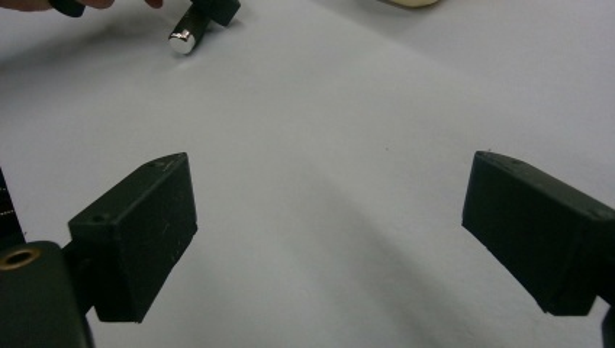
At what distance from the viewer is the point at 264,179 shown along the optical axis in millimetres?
181

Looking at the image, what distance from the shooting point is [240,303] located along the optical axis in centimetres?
14.5

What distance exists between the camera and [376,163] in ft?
0.57

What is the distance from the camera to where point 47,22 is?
340mm

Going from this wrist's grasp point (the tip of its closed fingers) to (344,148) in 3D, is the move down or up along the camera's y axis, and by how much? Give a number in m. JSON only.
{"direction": "up", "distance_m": 0.021}

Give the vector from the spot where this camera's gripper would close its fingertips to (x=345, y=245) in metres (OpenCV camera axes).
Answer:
(0.010, 0.028, 0.038)

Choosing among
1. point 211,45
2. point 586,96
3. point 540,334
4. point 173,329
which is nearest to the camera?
point 540,334

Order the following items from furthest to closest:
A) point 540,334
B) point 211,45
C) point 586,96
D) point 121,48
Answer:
point 121,48 > point 211,45 > point 586,96 > point 540,334

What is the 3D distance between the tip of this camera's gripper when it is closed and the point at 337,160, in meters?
0.07

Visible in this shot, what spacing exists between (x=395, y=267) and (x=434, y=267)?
0.66 inches

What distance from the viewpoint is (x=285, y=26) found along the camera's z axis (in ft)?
0.84

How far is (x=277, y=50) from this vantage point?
243 millimetres

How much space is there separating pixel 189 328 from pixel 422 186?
0.13 metres

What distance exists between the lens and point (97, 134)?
0.750 ft

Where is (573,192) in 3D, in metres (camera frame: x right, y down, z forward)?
(0.062, 0.004, 0.073)

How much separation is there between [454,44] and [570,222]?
181mm

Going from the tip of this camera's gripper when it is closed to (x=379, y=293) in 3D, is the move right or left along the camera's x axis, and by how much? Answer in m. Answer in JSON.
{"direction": "right", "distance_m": 0.022}

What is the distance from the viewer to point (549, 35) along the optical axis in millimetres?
200

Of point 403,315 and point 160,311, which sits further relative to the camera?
point 160,311

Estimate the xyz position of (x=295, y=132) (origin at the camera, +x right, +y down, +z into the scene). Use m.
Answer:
(-0.007, -0.025, 0.195)

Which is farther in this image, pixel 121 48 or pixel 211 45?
pixel 121 48

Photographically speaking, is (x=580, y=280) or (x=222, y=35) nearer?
(x=580, y=280)

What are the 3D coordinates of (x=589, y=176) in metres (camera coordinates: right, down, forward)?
(0.132, 0.001, 0.146)

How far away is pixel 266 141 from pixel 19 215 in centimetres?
16.3

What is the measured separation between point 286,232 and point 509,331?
10.2cm

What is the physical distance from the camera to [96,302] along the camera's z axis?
0.07 m

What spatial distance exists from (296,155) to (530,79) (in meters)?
0.14
